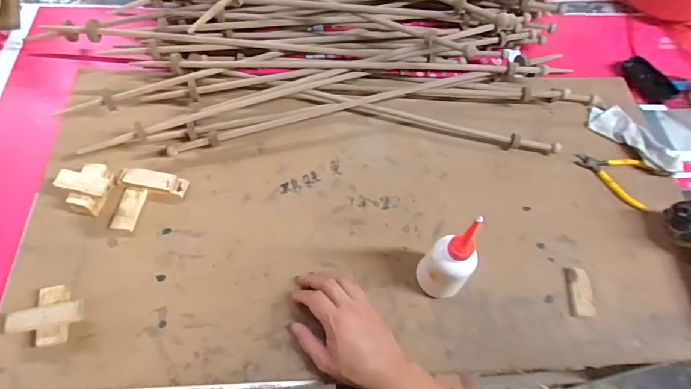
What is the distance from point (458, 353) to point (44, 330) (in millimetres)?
500

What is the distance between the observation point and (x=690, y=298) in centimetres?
62.3

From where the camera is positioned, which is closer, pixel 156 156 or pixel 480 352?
pixel 480 352

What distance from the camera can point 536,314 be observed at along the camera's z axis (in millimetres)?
581

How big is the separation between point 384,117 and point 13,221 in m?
0.56

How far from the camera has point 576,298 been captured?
0.58 m

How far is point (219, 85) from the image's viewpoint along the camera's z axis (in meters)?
0.69

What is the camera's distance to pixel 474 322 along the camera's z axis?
565 mm

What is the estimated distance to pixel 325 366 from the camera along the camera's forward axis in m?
0.51

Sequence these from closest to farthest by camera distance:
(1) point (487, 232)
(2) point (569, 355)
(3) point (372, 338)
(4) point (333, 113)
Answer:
1. (3) point (372, 338)
2. (2) point (569, 355)
3. (1) point (487, 232)
4. (4) point (333, 113)

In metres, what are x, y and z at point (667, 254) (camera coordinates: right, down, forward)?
(0.461, 0.086, 0.621)

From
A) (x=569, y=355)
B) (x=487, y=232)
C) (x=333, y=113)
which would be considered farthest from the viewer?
(x=333, y=113)

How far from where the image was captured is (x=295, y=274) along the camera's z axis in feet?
1.91

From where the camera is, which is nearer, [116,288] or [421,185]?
[116,288]

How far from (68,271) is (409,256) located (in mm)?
451

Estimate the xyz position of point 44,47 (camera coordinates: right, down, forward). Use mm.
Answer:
(-522, -255, 746)

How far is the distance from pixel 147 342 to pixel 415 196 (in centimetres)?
41.1

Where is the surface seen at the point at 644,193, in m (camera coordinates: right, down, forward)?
(0.455, -0.001, 0.661)

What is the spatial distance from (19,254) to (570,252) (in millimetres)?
754

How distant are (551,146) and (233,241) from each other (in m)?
0.51

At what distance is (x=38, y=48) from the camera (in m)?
0.74

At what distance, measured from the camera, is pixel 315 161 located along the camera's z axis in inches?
26.67

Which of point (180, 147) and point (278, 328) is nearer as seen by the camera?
point (278, 328)
